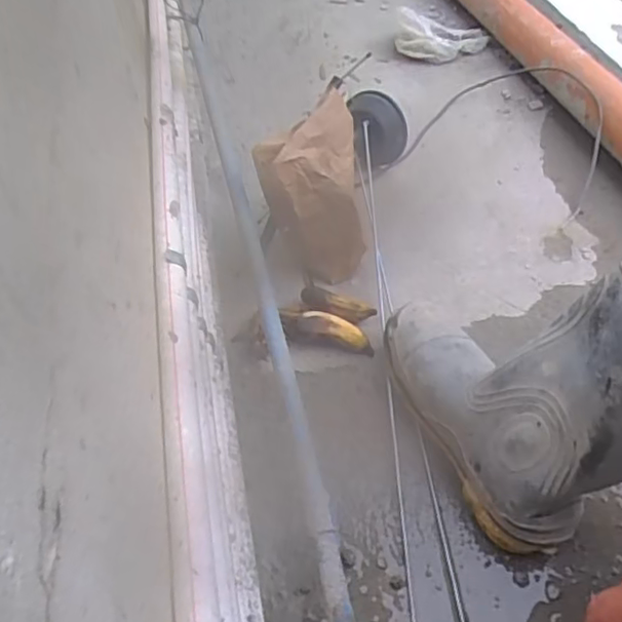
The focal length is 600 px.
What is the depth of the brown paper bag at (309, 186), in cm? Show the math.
Opposite edges: (325, 93), (344, 281)
Physical size ≈ 24.0 cm
Size in pixels = √((344 - 325)² + (281 - 93)²) = 189 px
Depth = focal length × physical size / size in pixels = 600 × 24.0 / 189 = 76.2 cm
